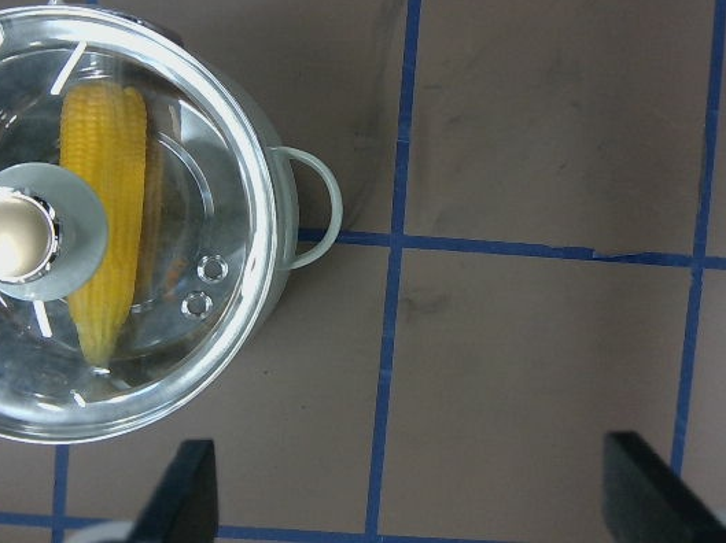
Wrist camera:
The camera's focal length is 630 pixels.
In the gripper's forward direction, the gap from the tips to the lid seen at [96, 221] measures 0.16 m.
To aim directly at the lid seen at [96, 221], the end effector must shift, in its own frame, up.
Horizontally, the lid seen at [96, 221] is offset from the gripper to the left.
